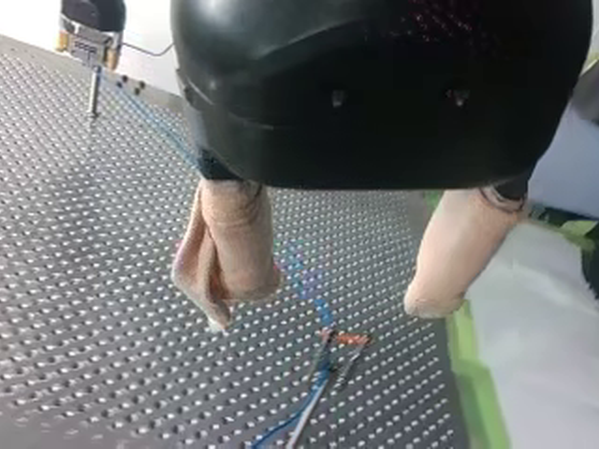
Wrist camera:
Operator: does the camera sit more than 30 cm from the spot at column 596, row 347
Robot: Yes.
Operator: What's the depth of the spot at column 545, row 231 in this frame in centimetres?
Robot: Its depth is about 105.5 cm.
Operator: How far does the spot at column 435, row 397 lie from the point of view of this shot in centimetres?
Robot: Its depth is about 61.6 cm.
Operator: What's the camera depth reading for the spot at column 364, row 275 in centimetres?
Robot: The spot at column 364, row 275 sits about 75.3 cm away.
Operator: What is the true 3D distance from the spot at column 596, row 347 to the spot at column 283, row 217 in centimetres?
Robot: It's about 48.7 cm.
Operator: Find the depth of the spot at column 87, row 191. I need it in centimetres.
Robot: Roughly 71.4 cm.
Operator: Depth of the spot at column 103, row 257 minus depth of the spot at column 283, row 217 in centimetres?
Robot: About -17.0 cm.
